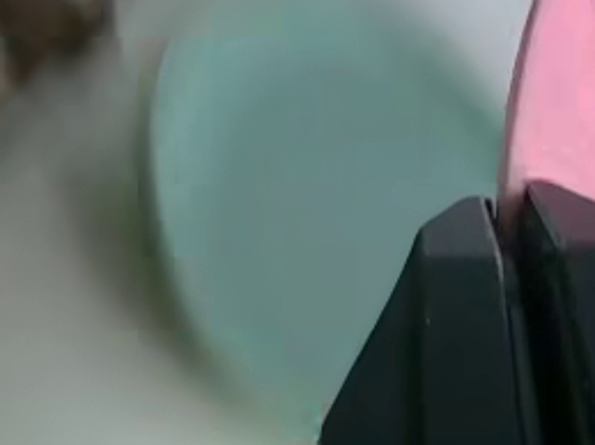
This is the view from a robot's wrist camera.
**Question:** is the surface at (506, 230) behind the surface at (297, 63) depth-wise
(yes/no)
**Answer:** no

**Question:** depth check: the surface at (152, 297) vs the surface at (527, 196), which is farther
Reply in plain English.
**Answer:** Out of the surface at (152, 297) and the surface at (527, 196), the one further from the camera is the surface at (152, 297).

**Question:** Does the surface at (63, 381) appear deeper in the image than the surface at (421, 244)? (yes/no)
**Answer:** yes

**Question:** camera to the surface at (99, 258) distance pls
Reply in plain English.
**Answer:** The range from the camera to the surface at (99, 258) is 269 mm.

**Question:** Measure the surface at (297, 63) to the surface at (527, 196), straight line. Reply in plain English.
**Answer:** The straight-line distance between the surface at (297, 63) and the surface at (527, 196) is 267 mm.

